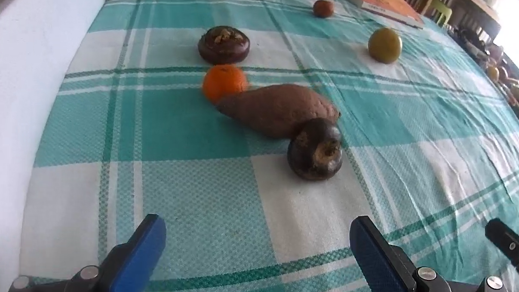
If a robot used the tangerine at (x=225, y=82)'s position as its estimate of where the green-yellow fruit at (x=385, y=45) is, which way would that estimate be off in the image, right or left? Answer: left
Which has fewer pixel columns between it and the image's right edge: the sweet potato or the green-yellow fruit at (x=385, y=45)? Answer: the green-yellow fruit
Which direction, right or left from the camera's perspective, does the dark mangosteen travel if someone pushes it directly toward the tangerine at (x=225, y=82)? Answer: left
